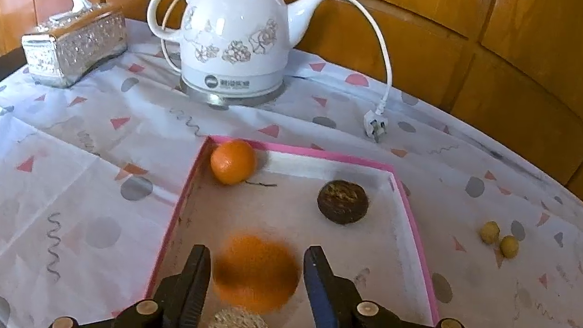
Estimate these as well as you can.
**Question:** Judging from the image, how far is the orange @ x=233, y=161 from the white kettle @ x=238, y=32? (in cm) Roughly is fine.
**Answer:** 16 centimeters.

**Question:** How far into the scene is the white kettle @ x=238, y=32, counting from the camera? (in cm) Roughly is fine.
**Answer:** 30 centimeters.

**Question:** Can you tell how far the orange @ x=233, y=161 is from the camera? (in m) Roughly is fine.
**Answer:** 0.24 meters.

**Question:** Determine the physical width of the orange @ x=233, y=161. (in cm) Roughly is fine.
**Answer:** 4 centimeters.

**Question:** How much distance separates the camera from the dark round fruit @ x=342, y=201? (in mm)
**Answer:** 229 millimeters.

